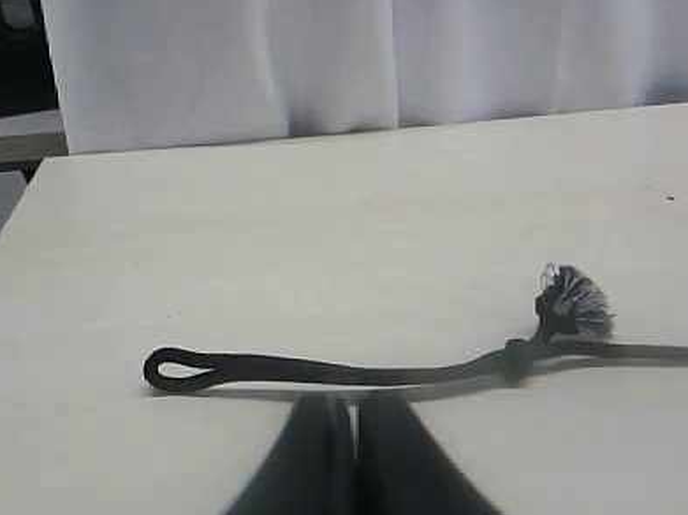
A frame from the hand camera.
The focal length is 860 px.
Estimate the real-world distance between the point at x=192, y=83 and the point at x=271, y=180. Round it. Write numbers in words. four inches
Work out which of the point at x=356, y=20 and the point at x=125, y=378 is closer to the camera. the point at x=125, y=378
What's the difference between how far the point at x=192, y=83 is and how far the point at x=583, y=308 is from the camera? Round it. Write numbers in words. nine inches
